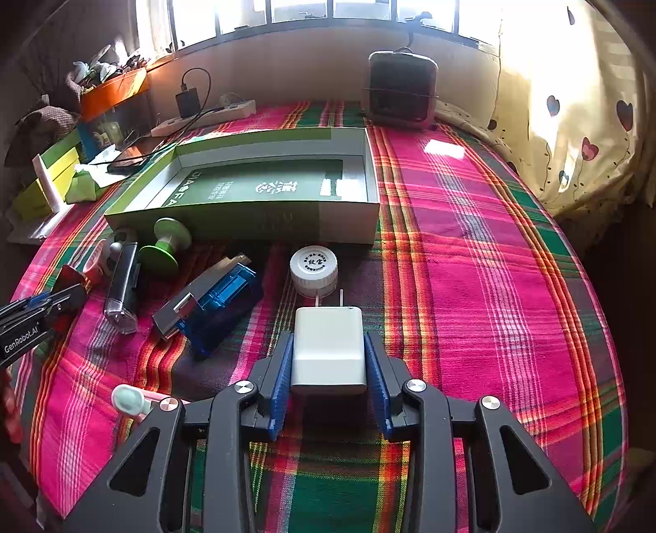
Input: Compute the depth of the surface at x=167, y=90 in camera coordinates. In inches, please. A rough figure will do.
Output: The surface at x=167, y=90 sits about 18 inches away.
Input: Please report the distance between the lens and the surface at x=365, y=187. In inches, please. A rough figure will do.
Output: Roughly 9 inches from the viewpoint.
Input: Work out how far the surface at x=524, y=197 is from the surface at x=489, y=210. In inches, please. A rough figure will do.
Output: approx 4 inches
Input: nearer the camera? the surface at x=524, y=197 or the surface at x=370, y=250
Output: The surface at x=370, y=250 sits closer.
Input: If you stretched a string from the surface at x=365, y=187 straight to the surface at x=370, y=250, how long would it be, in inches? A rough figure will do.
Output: Approximately 3 inches.
